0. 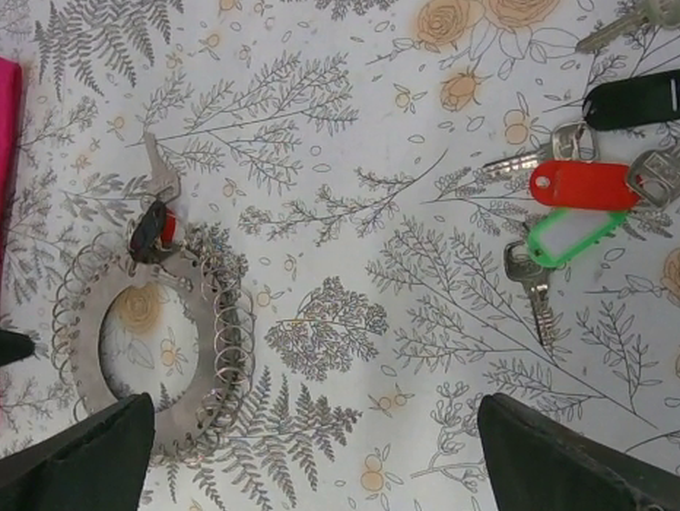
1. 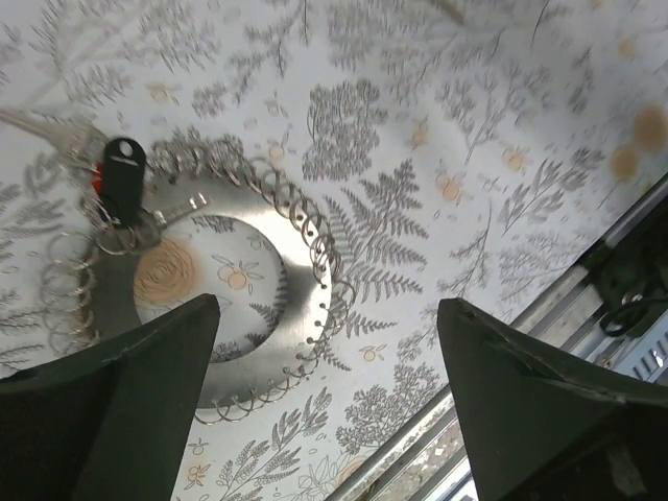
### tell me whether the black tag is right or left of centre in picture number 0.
Right.

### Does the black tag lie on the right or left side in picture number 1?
Left.

